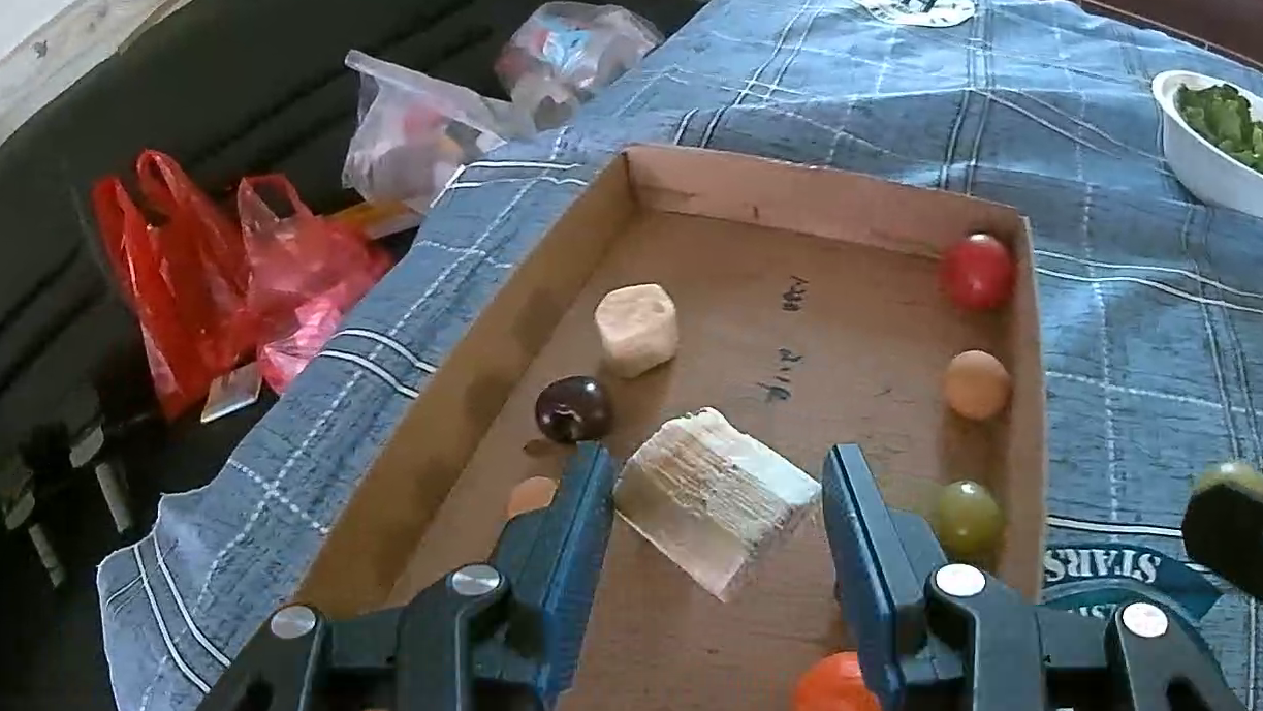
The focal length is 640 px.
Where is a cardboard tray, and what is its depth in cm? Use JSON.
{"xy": [819, 330], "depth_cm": 26.4}
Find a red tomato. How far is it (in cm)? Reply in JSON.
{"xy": [980, 270], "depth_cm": 25.5}
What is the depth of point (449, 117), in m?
0.746
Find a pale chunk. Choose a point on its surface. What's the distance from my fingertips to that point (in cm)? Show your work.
Where the fingertips would meet: pixel (717, 461), depth ≈ 13.1 cm
Pale chunk: pixel (711, 493), depth ≈ 11.2 cm
Ahead = object depth - fingertip depth = 11.2 - 13.1 = -1.9 cm
Right of the fingertips ≈ -0.1 cm
Down from the fingertips ≈ 0.1 cm
Straight-line distance = sqrt(ahead^2 + right^2 + down^2) = sqrt((-1.9)^2 + (-0.1)^2 + 0.1^2) = 1.9 cm
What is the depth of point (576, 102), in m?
0.870
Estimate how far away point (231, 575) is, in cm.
16.5
